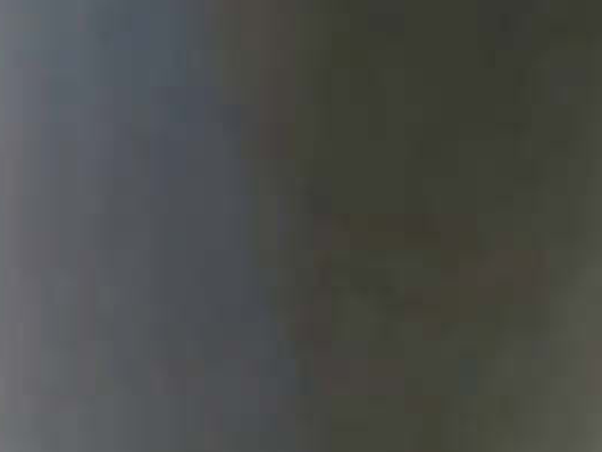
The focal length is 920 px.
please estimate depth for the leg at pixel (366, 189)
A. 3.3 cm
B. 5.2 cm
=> B
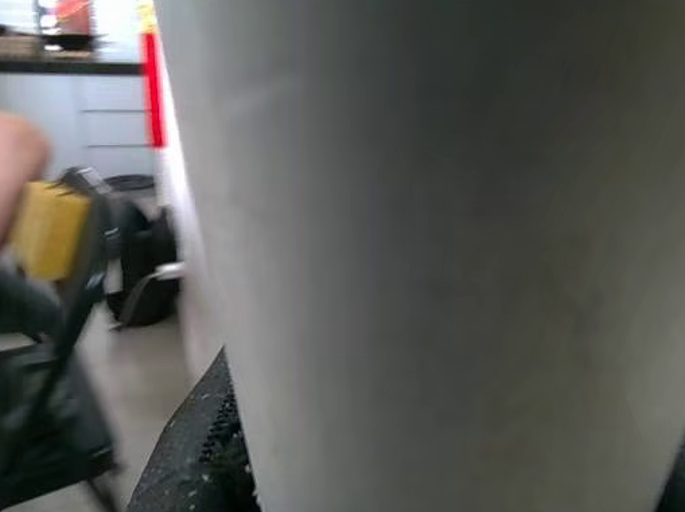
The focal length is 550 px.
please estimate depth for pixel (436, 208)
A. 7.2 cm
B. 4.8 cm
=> B
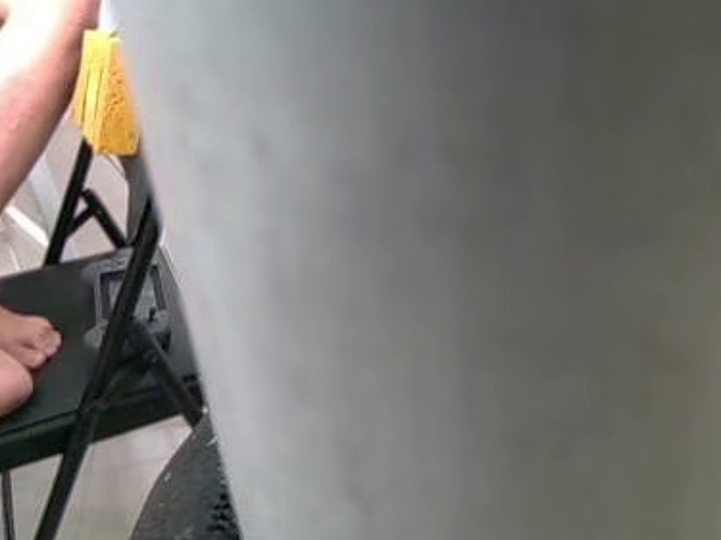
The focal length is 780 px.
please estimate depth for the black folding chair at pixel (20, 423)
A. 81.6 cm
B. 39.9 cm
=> A
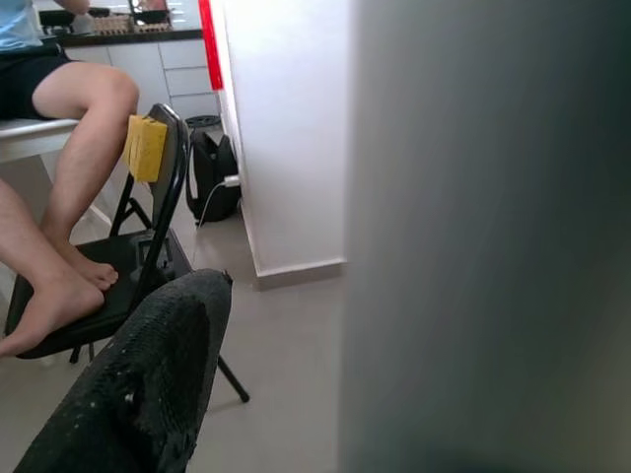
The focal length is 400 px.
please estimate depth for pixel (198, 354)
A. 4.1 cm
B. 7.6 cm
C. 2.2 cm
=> B
